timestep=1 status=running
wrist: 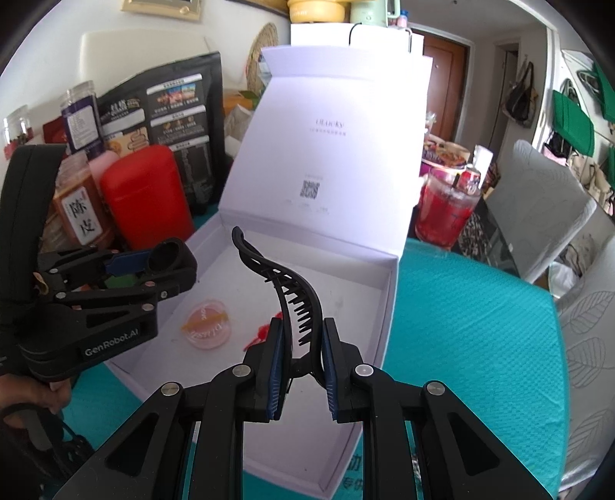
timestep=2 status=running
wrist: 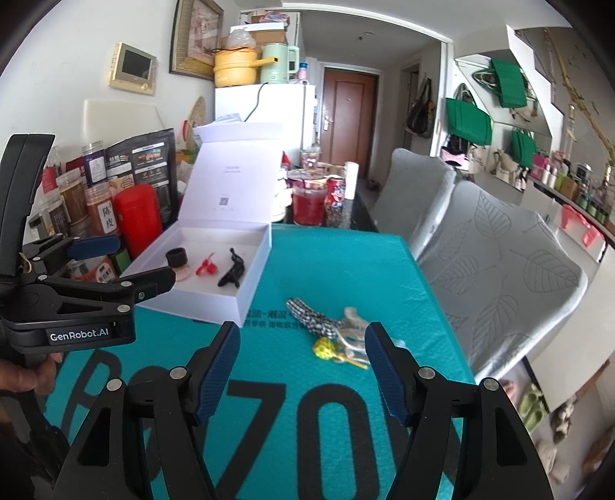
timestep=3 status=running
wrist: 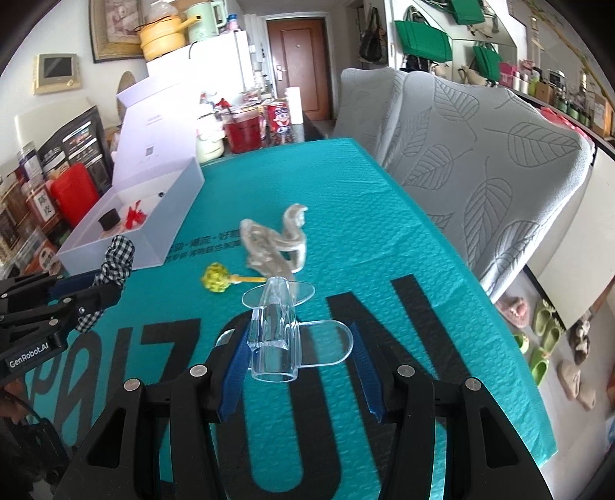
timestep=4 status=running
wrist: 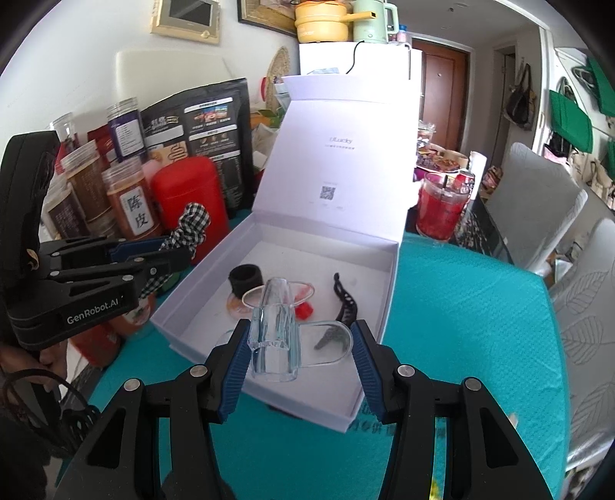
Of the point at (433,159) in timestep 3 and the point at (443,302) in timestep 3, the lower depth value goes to the point at (443,302) in timestep 3.
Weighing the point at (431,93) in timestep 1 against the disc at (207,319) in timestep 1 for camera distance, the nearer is the disc at (207,319) in timestep 1.
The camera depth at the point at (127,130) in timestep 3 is 15 in.
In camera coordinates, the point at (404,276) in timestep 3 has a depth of 8 in.
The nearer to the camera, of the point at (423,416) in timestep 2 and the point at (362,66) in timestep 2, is the point at (423,416) in timestep 2.
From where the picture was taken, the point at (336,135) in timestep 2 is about 141 in away.
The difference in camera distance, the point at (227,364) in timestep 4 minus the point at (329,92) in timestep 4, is -9 in.
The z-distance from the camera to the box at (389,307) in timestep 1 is 8 in.
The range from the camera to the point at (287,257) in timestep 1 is 11 in.
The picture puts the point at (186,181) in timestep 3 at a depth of 13 in.
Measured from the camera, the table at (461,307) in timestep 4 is 10 in away.
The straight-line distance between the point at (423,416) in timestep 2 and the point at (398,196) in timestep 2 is 39 in.
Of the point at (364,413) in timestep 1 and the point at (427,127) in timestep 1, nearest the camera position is the point at (364,413) in timestep 1.
